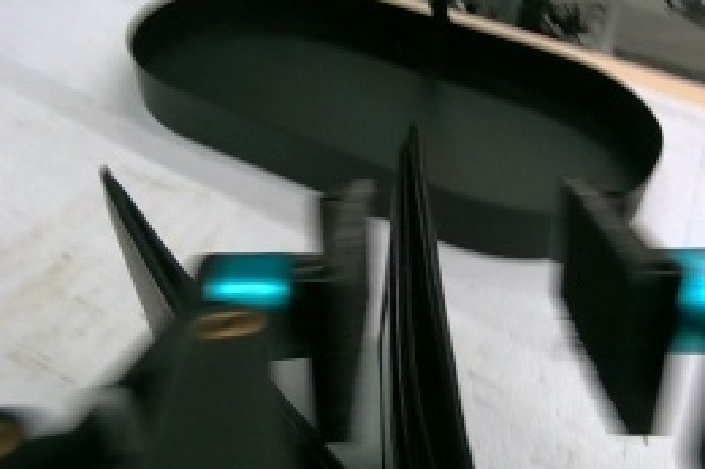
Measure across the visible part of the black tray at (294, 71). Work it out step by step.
True size ≈ 28.6 cm
Opposite edges: (133, 25), (637, 193)
Size in pixels = sqrt((637 - 133)^2 + (193 - 25)^2) = 531 px
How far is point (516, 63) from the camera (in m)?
0.356
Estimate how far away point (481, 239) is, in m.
0.258
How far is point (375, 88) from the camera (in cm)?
35.8
